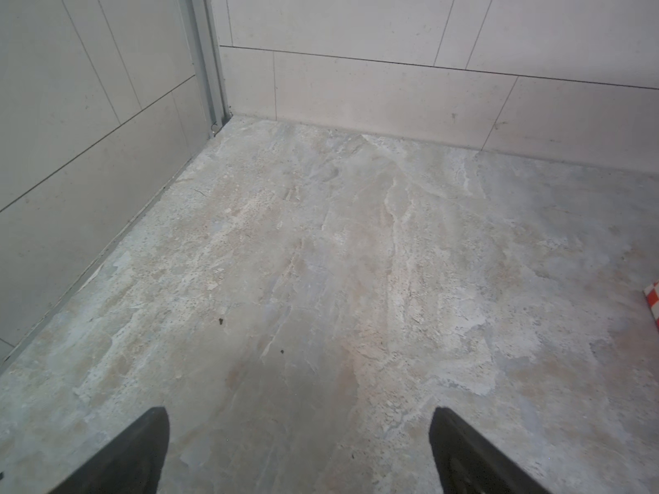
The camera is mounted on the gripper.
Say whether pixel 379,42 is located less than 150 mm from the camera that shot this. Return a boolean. false
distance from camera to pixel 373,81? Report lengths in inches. 15.7 in.
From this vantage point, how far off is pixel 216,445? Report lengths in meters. Roughly 0.148 m.
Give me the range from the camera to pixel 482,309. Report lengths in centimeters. It's about 22.9 cm away.
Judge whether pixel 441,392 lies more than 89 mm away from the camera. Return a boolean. true
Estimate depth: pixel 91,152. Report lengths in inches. 10.0 in, roughly.
